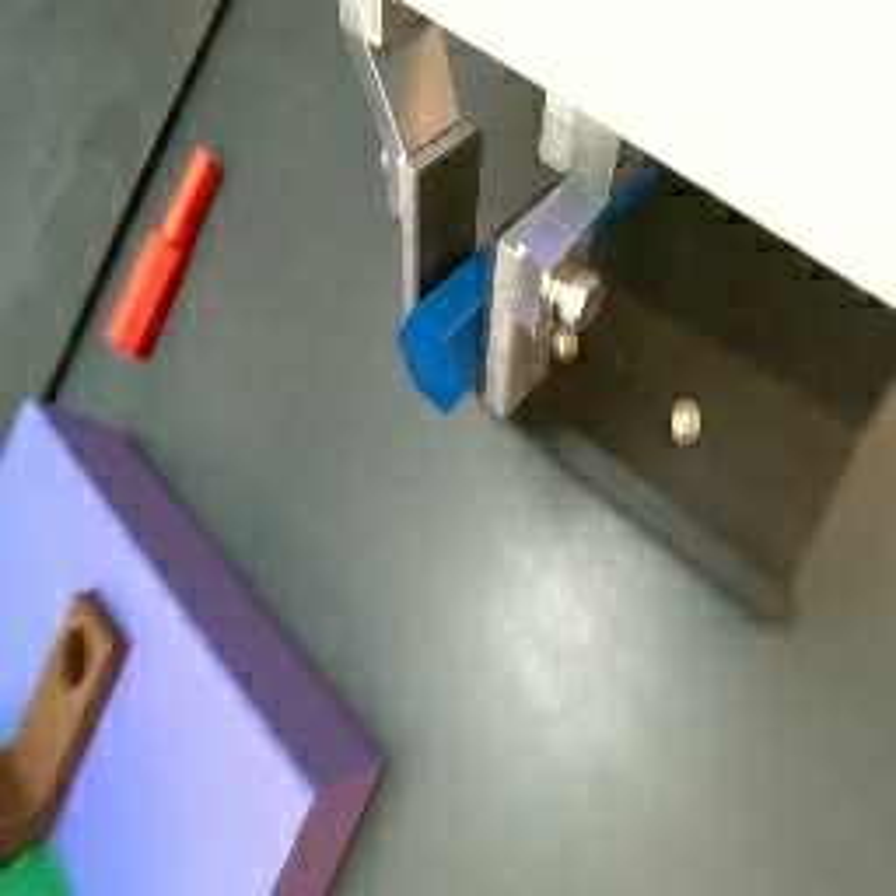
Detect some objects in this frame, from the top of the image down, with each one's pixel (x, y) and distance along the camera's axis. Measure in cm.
- red plastic peg: [159, 271], 31.9 cm
- brown wooden piece: [82, 666], 23.8 cm
- purple box: [218, 761], 20.1 cm

